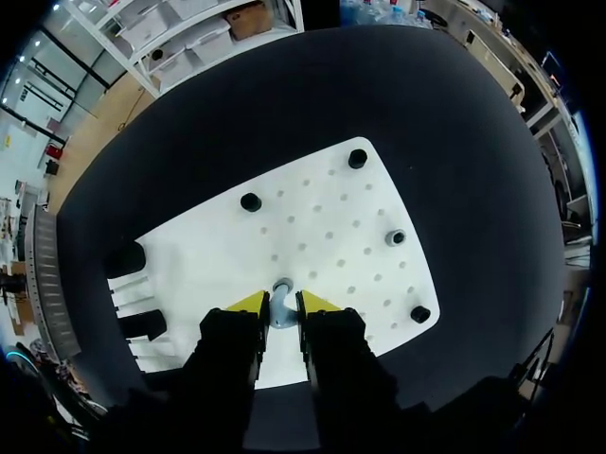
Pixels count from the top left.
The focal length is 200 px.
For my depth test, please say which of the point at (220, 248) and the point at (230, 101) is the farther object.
the point at (230, 101)

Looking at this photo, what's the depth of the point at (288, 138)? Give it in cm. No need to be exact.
15 centimetres

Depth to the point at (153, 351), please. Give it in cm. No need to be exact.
13 centimetres

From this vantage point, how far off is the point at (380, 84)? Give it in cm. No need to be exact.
15 centimetres

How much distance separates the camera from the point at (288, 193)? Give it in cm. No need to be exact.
14 centimetres

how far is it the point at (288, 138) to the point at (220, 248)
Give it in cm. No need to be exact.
10 centimetres

